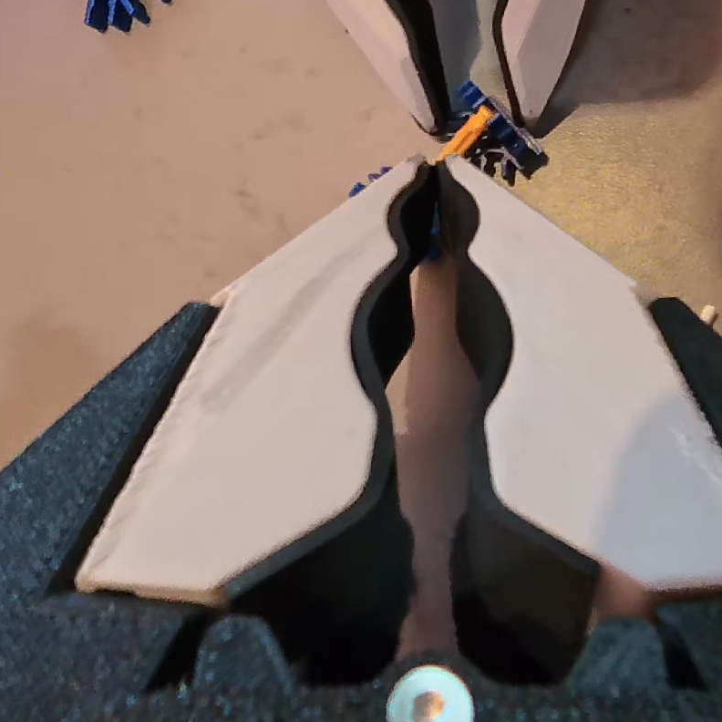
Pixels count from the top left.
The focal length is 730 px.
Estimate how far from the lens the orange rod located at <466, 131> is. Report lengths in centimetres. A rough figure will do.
15 cm
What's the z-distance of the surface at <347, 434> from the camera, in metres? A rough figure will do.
0.08 m
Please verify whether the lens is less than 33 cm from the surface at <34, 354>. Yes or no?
yes
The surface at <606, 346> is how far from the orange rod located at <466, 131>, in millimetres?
76 mm
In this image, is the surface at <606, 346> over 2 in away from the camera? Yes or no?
yes
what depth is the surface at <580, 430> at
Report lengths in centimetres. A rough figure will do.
8 cm
